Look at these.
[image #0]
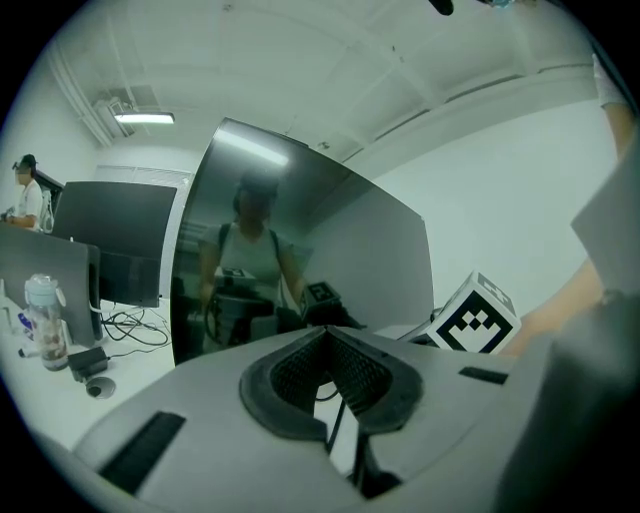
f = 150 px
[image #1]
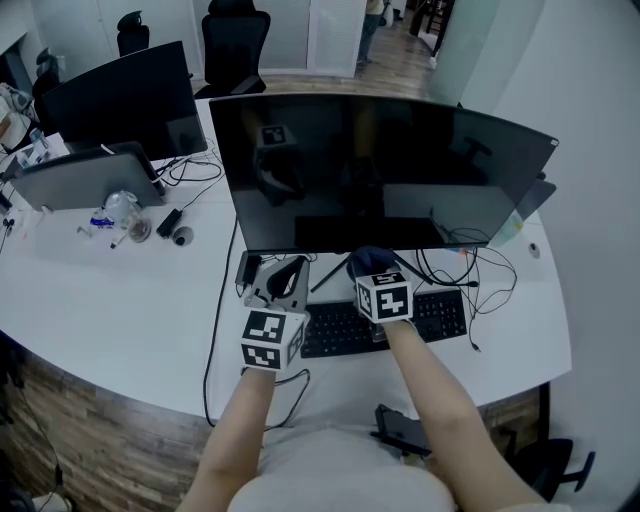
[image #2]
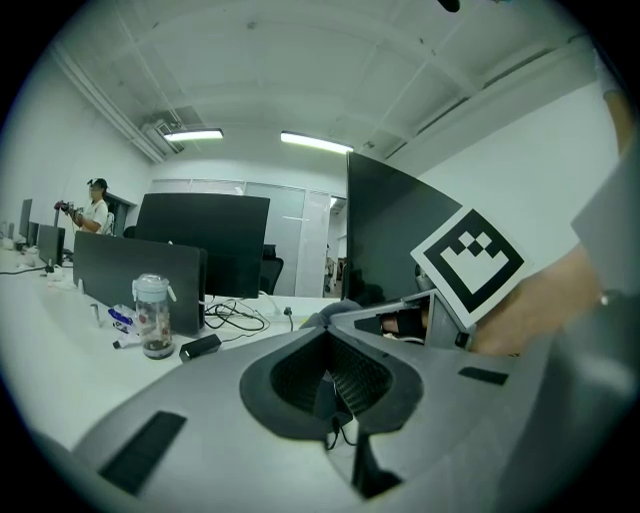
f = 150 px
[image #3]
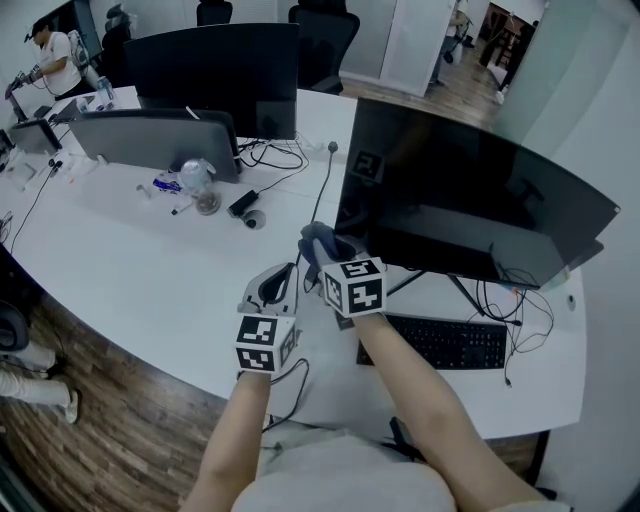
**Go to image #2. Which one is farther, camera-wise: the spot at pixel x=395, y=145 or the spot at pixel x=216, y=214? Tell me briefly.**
I think the spot at pixel x=395, y=145.

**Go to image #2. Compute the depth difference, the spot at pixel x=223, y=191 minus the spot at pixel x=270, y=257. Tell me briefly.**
807 mm.

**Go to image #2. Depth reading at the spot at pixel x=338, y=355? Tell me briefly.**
Estimated at 83 mm.

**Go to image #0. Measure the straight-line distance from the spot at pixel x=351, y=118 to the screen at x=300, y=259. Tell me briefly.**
About 3186 mm, straight-line.

